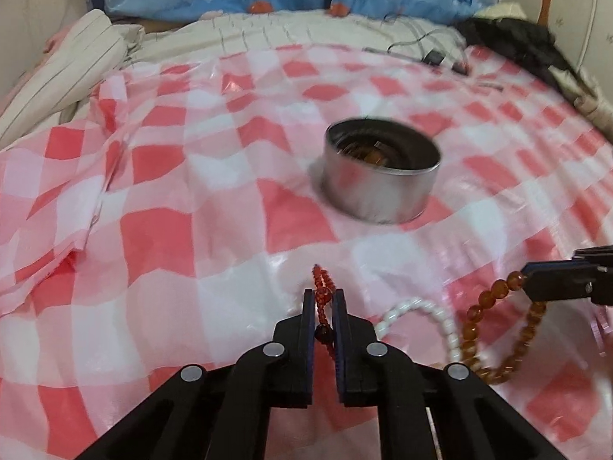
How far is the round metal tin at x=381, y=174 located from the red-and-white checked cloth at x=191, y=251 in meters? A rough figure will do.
It's about 0.13 m.
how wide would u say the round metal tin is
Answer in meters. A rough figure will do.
That'd be about 0.09 m.
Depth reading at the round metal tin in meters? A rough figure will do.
0.17 m from the camera.
